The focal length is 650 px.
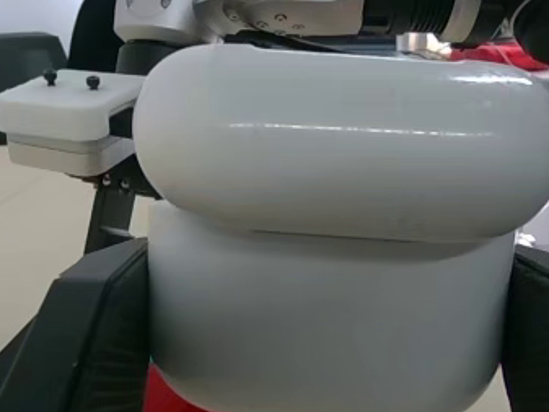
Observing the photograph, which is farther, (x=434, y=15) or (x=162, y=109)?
(x=434, y=15)

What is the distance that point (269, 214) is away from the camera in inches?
3.06

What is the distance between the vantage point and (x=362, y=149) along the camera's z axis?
0.074 metres

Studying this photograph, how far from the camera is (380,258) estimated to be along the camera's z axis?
0.272ft

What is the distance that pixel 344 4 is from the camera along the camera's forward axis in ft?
0.889

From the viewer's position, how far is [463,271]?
0.083 metres

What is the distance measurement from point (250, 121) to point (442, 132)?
0.022 m

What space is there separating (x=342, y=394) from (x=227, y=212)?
30 millimetres

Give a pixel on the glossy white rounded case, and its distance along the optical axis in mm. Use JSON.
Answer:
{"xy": [336, 235], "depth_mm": 81}

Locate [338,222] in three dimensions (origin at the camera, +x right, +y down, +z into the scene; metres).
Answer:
(0.008, 0.002, 0.078)

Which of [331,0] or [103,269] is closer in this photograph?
[103,269]

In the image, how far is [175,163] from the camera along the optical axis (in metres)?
0.077

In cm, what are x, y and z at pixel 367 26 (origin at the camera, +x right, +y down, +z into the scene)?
(4.1, -7.9, 28.6)

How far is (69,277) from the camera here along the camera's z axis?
0.082 meters

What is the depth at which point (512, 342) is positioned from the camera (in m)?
0.090

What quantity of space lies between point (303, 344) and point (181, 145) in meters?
0.031
